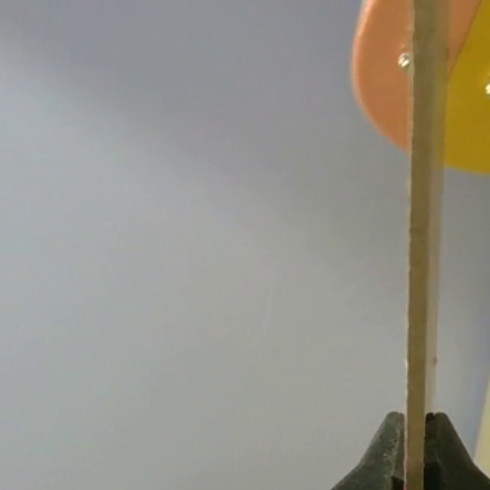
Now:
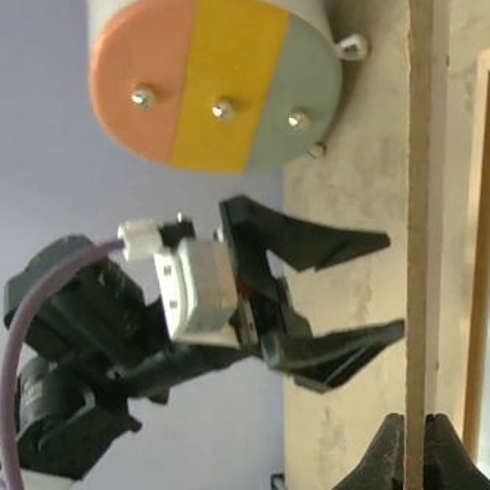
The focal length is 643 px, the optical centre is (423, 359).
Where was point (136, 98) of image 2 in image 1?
[402, 61]
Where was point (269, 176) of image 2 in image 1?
out of view
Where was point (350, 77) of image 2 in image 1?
out of view
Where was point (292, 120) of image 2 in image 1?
out of view
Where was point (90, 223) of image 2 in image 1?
[312, 216]
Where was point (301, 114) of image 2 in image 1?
out of view
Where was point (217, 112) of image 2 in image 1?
out of view
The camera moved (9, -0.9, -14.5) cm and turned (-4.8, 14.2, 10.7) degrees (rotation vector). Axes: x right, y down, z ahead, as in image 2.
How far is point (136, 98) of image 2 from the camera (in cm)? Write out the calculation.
Same point in image 1: (402, 61)
Lens distortion: small
Corrected for the turn = (402, 61) rotated by (4.8, -14.2, -10.7) degrees = (167, 1)
Disparity in y = 1 - 98 = -97 px
Pixels from centre = 1 - 359 = -358 px
Depth = (focal length × move down - pixels from centre × move ahead) / disparity = (643 × (-0.9) - (-358) × (-14.5)) / (-97) = (-578.7 - 5191) / (-97) = -5769.7 / (-97) = 59.5 cm
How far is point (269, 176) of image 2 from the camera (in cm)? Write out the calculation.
Same point in image 1: out of view, so can't triangulate
Estimated depth ≈ 92.7 cm
